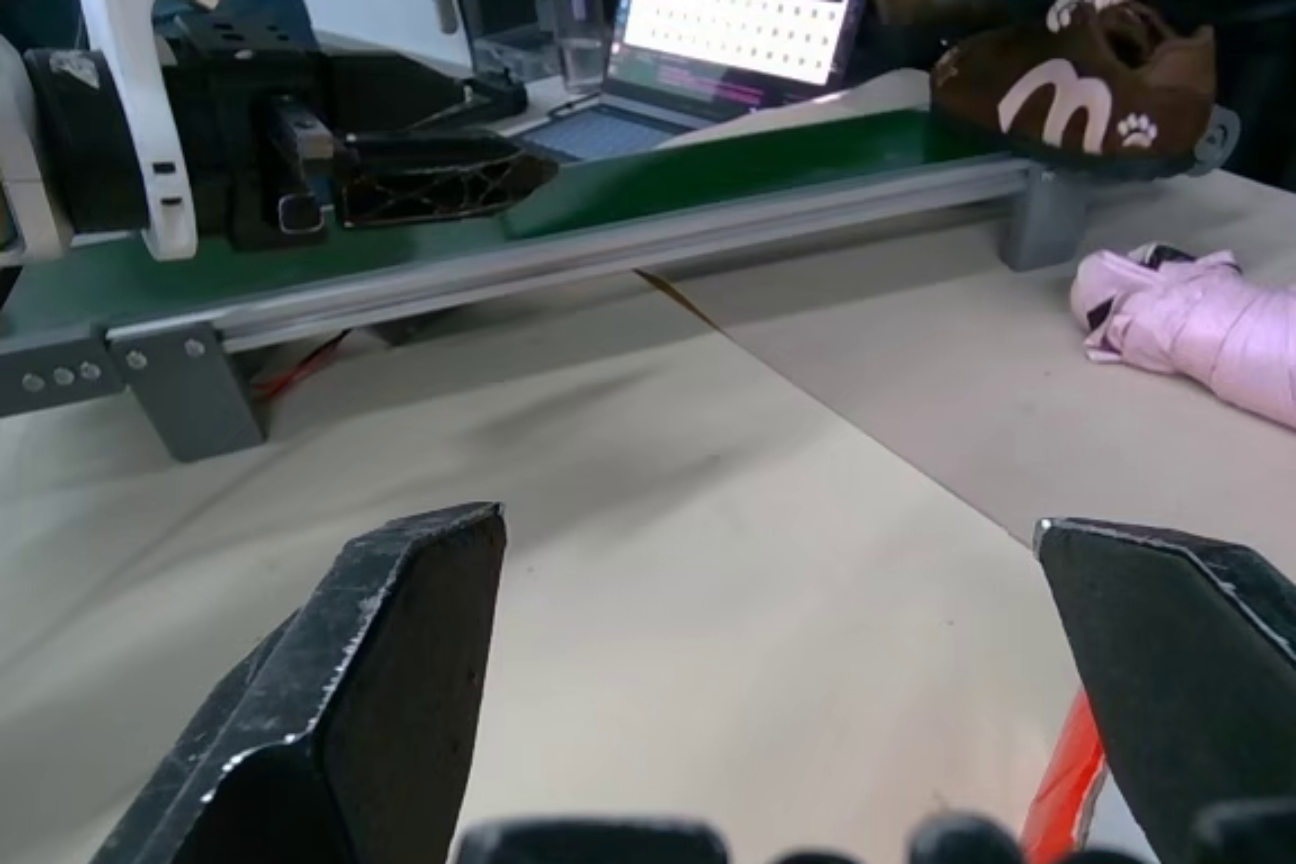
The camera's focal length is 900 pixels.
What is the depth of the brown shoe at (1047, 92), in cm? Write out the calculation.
Actual size ≈ 13.3 cm
Opposite edges: (932, 92), (1213, 92)
Size in pixels = 1213 - 932 = 281 px
Depth = focal length × actual size / size in pixels = 900 × 13.3 / 281 = 42.6 cm
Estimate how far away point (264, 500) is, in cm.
39.2
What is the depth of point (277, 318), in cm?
36.7
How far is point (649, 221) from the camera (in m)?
0.400
